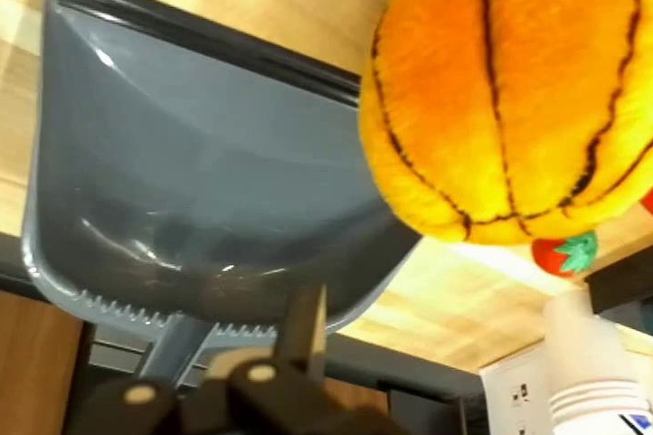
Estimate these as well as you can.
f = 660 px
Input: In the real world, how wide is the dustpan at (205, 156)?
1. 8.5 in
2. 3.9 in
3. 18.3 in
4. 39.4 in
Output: 1
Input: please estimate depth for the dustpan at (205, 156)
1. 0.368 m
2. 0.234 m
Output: 1
